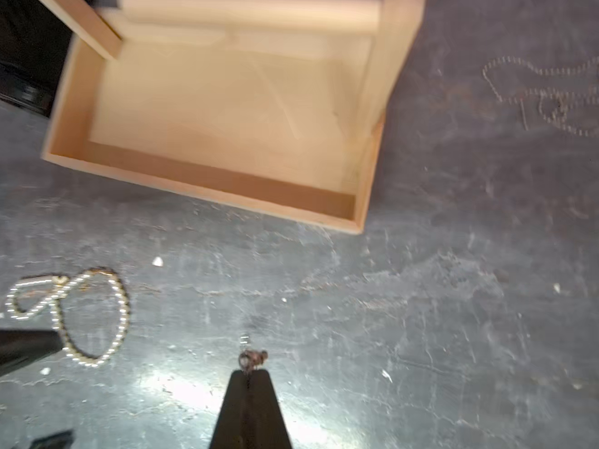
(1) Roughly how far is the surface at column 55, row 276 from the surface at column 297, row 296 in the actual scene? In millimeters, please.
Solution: Approx. 249 millimeters.
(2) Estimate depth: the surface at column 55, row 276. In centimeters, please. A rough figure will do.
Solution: Approx. 28 centimeters.
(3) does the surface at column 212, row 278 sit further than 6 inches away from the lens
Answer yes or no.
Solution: Yes.
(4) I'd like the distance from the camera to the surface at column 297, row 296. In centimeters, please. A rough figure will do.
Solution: Approx. 27 centimeters.
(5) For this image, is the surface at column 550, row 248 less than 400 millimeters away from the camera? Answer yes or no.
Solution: Yes.
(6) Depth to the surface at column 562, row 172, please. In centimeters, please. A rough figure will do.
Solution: Approx. 27 centimeters.
